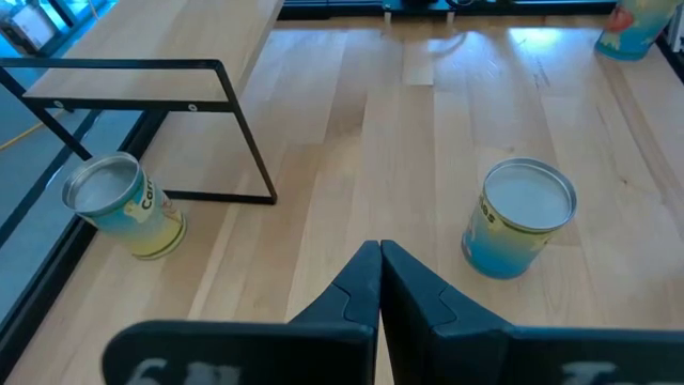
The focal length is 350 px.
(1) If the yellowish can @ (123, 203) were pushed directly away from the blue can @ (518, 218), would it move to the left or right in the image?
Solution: Left
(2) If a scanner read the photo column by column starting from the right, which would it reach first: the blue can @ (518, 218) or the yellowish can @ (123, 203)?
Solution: The blue can
